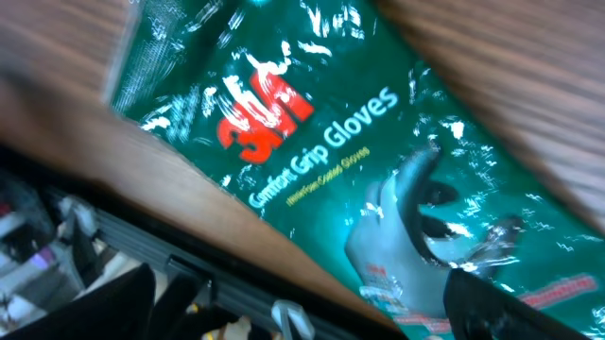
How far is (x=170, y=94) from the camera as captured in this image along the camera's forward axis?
0.16 metres

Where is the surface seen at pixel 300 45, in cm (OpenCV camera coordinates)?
(0.0, -4.9, 12.2)

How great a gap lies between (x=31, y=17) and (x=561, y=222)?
30.1 centimetres

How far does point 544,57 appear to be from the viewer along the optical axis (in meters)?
0.11

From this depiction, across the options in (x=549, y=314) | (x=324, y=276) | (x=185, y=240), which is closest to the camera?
(x=549, y=314)

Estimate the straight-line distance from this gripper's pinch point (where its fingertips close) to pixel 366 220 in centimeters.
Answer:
7.6

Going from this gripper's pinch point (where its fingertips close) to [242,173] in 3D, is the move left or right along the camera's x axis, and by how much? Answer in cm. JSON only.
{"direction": "left", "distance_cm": 3.3}

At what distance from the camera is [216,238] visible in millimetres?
253

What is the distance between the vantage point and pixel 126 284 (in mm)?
80

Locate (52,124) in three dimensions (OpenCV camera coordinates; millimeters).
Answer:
(-197, -36, 241)

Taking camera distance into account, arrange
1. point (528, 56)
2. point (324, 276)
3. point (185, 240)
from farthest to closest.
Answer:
point (185, 240), point (324, 276), point (528, 56)

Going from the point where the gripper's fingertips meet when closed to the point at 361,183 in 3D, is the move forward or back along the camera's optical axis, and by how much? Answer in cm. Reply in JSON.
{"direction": "forward", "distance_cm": 5.5}

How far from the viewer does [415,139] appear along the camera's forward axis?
12.7 cm

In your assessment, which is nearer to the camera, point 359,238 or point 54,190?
point 359,238

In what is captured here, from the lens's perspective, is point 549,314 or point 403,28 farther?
point 549,314

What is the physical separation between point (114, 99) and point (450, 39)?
0.17 metres

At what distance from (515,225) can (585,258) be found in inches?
1.30

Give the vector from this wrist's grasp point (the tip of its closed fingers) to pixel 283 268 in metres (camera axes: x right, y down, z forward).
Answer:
(-0.013, 0.045, 0.149)

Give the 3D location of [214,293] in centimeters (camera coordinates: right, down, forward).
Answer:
(-7.4, 10.8, 26.6)

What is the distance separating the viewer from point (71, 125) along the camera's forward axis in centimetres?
23.3

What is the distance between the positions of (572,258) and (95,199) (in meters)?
0.34

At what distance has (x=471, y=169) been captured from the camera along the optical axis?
4.99 inches

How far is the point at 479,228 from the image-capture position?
0.457 feet

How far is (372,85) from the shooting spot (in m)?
0.12

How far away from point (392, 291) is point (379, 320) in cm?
6.9

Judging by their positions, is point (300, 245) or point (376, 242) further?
point (300, 245)

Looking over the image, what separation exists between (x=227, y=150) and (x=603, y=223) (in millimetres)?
180
